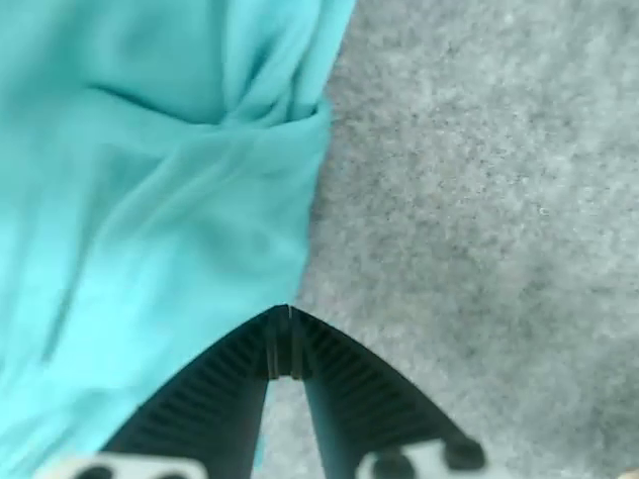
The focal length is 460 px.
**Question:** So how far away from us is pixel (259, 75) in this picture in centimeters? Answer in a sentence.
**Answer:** I'd say 12.8 cm.

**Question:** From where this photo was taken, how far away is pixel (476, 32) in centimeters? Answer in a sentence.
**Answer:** It's about 13.2 cm away.

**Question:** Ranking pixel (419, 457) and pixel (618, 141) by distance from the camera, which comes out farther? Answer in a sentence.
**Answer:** Pixel (618, 141) is further.

